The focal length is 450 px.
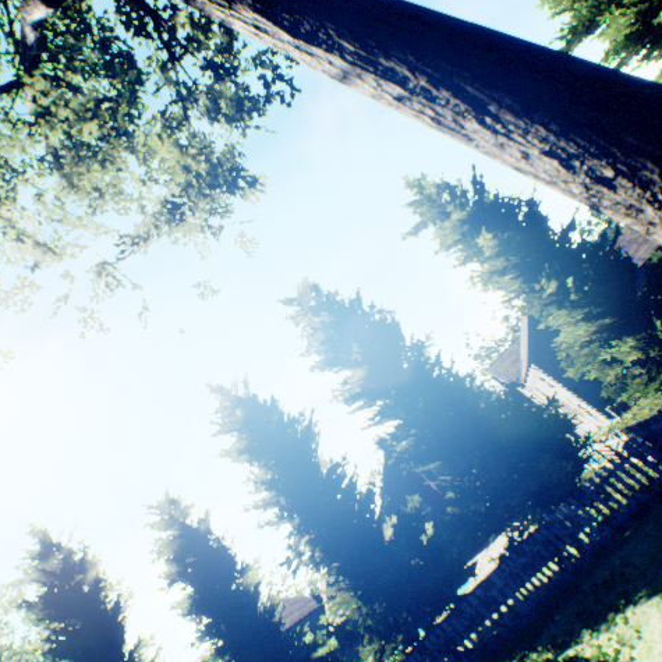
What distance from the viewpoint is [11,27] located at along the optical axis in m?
8.80

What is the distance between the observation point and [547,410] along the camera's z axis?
45.5 feet

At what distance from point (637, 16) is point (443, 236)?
32.1 feet

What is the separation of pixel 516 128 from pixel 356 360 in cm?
1304

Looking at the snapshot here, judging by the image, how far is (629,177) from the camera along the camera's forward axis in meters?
2.29

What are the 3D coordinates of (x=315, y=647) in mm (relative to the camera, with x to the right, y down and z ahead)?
(-544, 10469, 14027)

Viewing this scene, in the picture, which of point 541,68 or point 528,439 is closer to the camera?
point 541,68

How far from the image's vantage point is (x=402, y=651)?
40.4 feet

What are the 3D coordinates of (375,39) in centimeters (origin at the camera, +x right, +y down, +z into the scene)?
(25, -174, 287)

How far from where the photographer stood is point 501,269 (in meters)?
16.6

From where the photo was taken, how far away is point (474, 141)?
2.73 metres

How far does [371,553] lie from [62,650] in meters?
12.2

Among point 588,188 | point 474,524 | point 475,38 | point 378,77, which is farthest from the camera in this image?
point 474,524

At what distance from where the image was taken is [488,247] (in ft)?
54.0

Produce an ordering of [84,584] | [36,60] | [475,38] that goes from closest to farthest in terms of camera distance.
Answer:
[475,38] → [36,60] → [84,584]

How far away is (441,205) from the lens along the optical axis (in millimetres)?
18057

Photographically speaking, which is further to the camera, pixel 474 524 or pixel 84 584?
pixel 84 584

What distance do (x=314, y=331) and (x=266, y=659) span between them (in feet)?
37.3

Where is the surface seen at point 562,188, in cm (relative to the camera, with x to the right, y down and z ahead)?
(119, -73, 254)

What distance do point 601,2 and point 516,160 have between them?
21.2m

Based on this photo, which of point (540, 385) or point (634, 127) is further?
point (540, 385)

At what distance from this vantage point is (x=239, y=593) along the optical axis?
1442 centimetres

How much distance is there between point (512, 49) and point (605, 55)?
21.4 m
